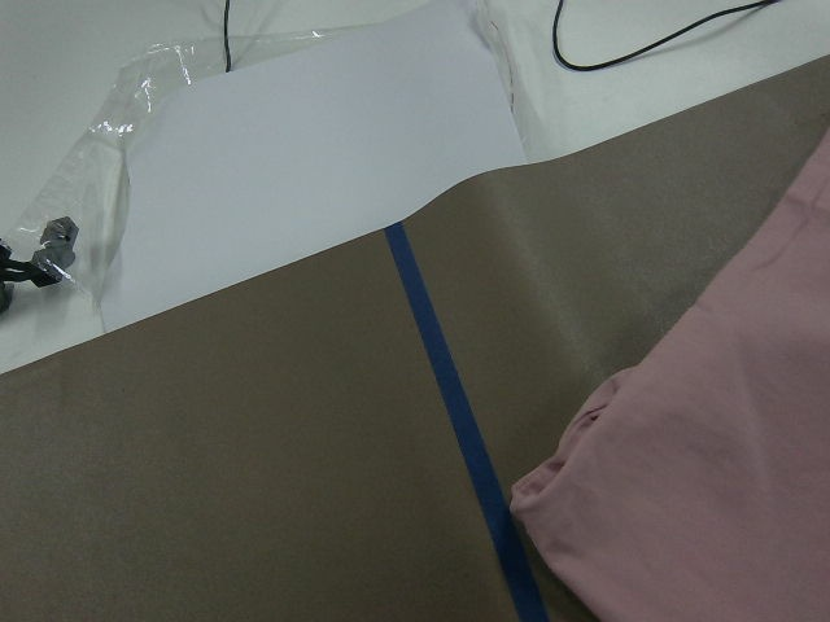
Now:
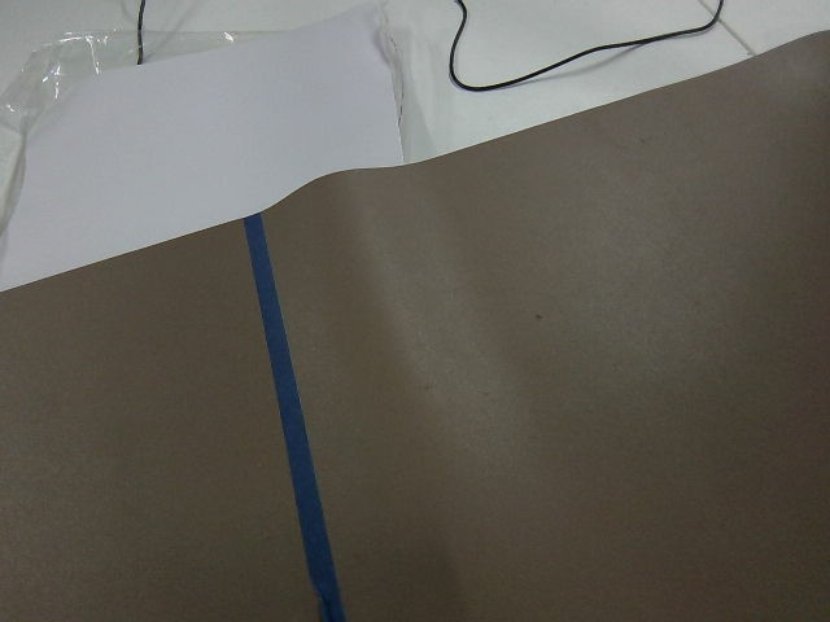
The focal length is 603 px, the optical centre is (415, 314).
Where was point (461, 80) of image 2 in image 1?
[568, 61]
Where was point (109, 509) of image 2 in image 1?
[289, 543]
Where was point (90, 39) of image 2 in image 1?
[178, 49]
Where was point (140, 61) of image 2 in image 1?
[229, 67]
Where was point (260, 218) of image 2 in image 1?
[401, 227]
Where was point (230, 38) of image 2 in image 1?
[318, 36]
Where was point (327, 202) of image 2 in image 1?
[472, 206]
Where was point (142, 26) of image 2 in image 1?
[227, 32]
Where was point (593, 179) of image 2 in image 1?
[769, 162]
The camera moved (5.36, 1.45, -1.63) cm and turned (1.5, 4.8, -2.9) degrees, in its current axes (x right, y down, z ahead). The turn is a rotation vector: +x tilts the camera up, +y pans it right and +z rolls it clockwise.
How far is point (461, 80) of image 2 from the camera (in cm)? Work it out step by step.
In image 1: (568, 61)
Lens distortion: small
With the camera's turn undone = (568, 61) rotated by (-1.5, -4.8, 2.9) degrees = (526, 90)
Shift in x = 526 - 461 = 65 px
Pixels from centre = 526 - 415 = 111 px
Depth = (focal length * move right - pixels from centre * move ahead) / shift = (603 * 5.36 - 111 * (-1.63)) / 65 = (3232.08 - (-180.93)) / 65 = 3413.01 / 65 = 52.5 cm
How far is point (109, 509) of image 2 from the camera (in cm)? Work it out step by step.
In image 1: (289, 543)
Lens distortion: small
With the camera's turn undone = (289, 543) rotated by (-1.5, -4.8, 2.9) degrees = (221, 558)
Shift in x = 221 - 109 = 112 px
Pixels from centre = 221 - 415 = -194 px
Depth = (focal length * move right - pixels from centre * move ahead) / shift = (603 * 5.36 - (-194) * (-1.63)) / 112 = (3232.08 - 316.22) / 112 = 2915.86 / 112 = 26.0 cm
